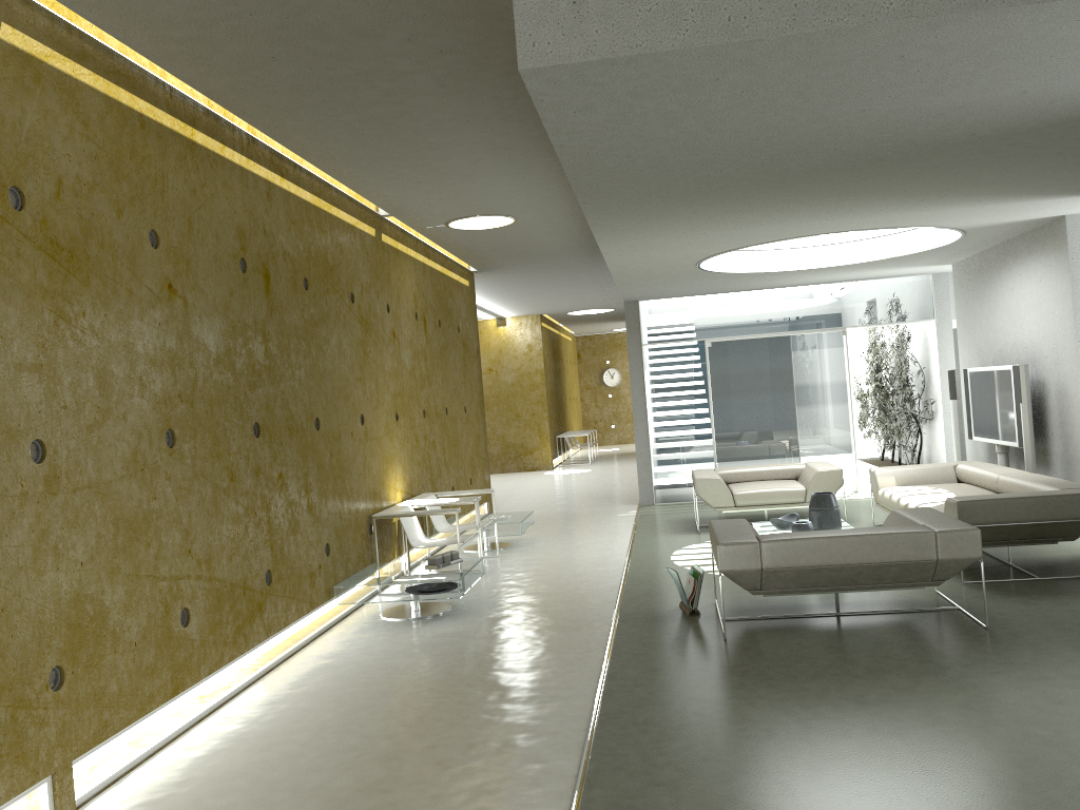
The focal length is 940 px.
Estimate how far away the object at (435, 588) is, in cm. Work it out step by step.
Opposite edges: (413, 588), (453, 584)
Actual span ~ 29.4 cm
Span in pixels = sqrt((453 - 413)**2 + (588 - 584)**2) = 40 px
Depth = focal length * actual span / span in pixels = 940 * 29.4 / 40 = 690.9 cm
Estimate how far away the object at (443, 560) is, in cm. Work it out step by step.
Opposite edges: (427, 562), (459, 556)
Actual span ~ 24.9 cm
Span in pixels = sqrt((459 - 427)**2 + (562 - 556)**2) = 33 px
Depth = focal length * actual span / span in pixels = 940 * 24.9 / 33 = 709.3 cm
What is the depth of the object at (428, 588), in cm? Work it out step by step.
Opposite edges: (405, 590), (457, 585)
Actual span ~ 38.0 cm
Span in pixels = sqrt((457 - 405)**2 + (590 - 585)**2) = 52 px
Depth = focal length * actual span / span in pixels = 940 * 38.0 / 52 = 686.9 cm
